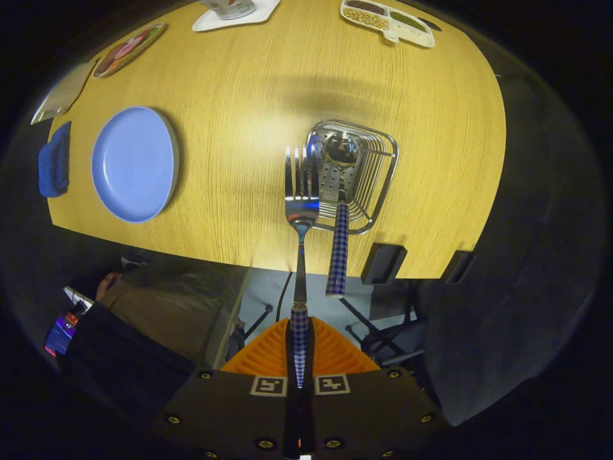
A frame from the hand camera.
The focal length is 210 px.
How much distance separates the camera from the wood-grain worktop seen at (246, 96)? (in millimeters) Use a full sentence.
From where the picture was taken, the wood-grain worktop seen at (246, 96) is about 206mm away.
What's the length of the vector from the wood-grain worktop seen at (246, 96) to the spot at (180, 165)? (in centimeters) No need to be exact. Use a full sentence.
Taking depth into account, the wood-grain worktop seen at (246, 96) and the spot at (180, 165) are 14cm apart.
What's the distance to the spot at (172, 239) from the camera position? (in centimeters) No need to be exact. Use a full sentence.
Looking through the camera, the spot at (172, 239) is about 31cm away.
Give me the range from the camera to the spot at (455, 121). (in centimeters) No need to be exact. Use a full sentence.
The range from the camera to the spot at (455, 121) is 21cm.
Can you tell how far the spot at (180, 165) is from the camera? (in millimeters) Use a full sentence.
The depth of the spot at (180, 165) is 249mm.
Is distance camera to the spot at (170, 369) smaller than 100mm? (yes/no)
no
